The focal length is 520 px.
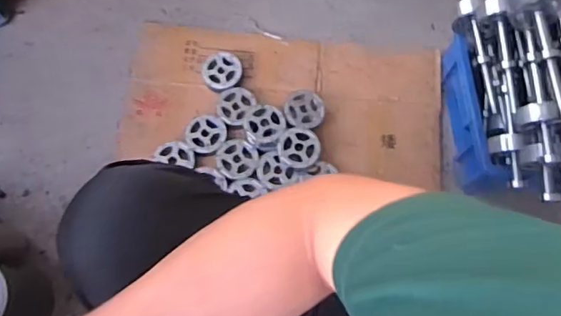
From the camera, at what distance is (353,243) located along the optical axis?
0.333m

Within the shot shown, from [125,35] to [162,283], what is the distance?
2.670ft

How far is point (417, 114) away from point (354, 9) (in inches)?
11.25

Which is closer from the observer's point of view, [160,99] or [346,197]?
[346,197]

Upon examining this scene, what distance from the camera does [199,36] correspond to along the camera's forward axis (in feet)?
3.528

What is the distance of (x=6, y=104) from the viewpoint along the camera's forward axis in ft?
3.363

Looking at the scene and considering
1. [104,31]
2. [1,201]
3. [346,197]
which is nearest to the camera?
[346,197]

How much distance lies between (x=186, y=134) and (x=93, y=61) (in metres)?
0.256

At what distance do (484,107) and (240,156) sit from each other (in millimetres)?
449

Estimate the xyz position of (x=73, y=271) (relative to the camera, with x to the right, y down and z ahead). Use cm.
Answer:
(-17.8, 9.8, 45.7)

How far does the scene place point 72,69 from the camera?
104.7 centimetres

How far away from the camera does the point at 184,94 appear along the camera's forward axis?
3.332 ft

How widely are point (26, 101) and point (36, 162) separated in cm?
13.1

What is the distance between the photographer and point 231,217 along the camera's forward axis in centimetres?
41.0

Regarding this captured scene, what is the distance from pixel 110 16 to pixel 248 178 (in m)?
0.469

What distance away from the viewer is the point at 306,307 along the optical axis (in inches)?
15.43

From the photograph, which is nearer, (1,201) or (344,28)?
(1,201)

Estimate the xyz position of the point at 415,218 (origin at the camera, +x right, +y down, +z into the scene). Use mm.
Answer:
(82, 36, 312)

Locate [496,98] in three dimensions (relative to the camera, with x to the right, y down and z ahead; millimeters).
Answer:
(364, -101, 860)

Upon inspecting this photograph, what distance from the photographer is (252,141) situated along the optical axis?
96.7cm

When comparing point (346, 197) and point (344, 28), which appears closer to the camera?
point (346, 197)

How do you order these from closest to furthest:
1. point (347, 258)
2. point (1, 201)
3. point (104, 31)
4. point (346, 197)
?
point (347, 258)
point (346, 197)
point (1, 201)
point (104, 31)

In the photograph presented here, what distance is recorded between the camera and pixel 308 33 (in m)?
1.107
